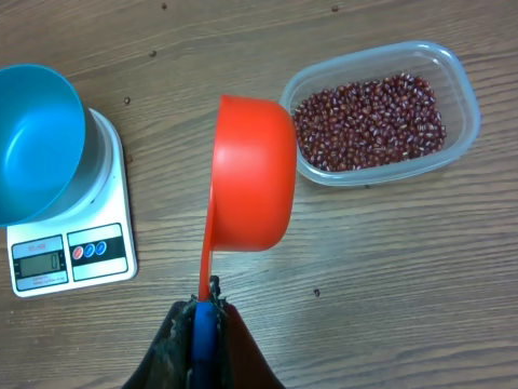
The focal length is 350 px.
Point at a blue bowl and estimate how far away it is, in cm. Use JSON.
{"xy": [14, 133], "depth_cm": 41.2}
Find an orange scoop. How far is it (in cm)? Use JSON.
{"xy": [261, 230], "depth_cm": 11.5}
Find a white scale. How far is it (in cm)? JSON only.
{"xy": [71, 249], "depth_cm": 39.6}
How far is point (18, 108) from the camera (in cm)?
40.2
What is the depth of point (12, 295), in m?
0.421
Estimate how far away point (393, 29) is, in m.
0.394
